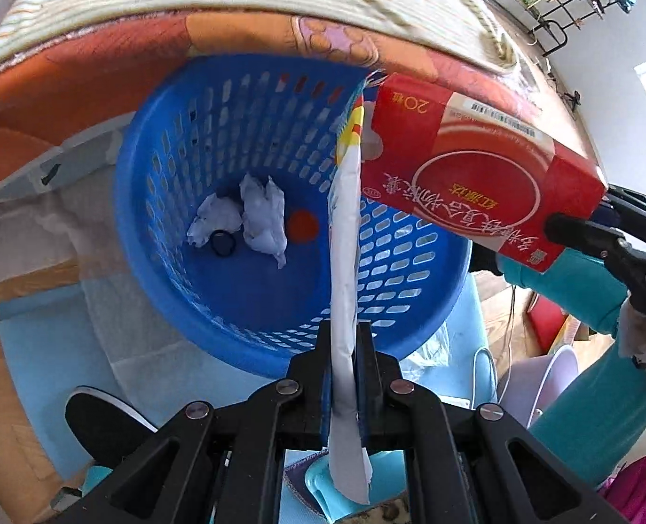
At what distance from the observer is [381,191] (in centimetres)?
16.0

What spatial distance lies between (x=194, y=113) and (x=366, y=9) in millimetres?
149

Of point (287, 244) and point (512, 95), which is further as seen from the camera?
point (287, 244)

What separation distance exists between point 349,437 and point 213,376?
1.066 feet

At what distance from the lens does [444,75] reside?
0.164 metres

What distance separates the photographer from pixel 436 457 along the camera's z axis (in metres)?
0.050

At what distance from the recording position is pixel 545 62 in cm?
143.0

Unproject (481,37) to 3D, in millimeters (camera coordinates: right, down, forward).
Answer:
(171, -251, 212)

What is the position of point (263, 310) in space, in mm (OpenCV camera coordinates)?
(-79, 63, 371)

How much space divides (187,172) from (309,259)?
0.217 m

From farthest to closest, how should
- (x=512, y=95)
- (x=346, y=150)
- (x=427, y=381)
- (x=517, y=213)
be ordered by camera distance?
(x=427, y=381) > (x=512, y=95) > (x=517, y=213) > (x=346, y=150)

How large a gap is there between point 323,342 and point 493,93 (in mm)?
259

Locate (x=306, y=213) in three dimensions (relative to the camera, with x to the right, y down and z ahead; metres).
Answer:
(-0.024, -0.070, 0.417)

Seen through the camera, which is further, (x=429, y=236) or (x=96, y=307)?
(x=96, y=307)

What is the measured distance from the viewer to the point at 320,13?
0.388 feet

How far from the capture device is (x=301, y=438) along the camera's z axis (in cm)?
6.5

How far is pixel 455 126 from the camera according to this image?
117mm

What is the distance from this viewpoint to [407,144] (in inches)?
5.25

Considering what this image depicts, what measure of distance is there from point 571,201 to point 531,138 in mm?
41

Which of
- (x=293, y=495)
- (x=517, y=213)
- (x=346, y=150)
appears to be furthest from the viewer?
(x=293, y=495)

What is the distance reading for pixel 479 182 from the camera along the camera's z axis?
130 mm

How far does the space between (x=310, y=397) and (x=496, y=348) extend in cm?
69.1

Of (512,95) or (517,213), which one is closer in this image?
(517,213)
